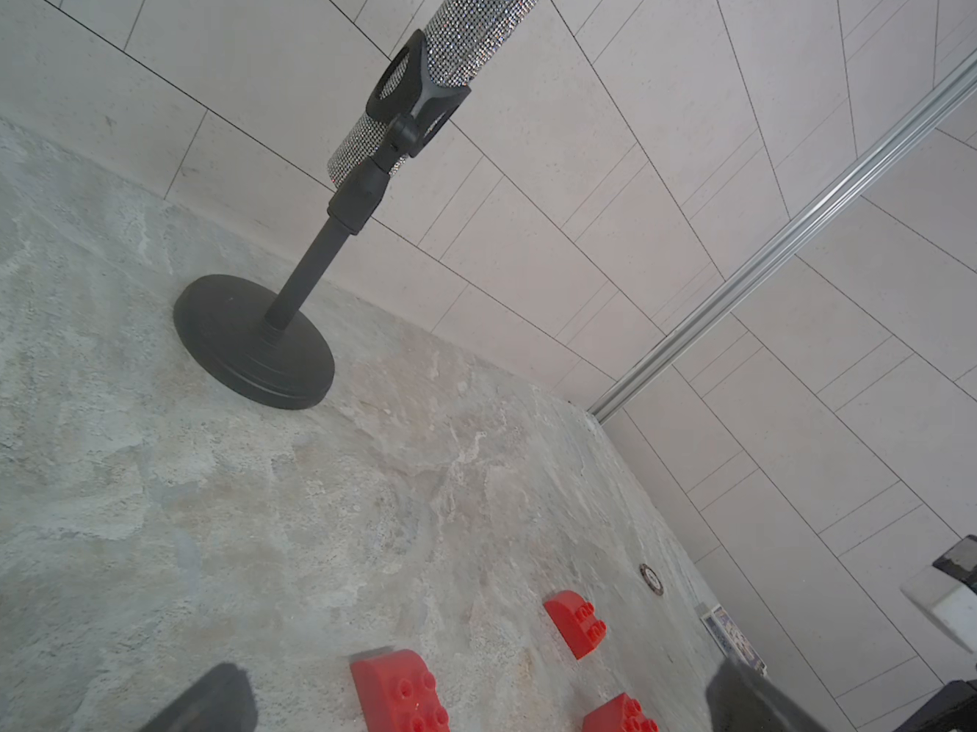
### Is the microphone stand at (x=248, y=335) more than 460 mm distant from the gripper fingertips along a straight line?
no

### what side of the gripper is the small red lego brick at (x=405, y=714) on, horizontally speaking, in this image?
left

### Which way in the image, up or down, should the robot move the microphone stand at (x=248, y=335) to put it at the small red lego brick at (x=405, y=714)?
down

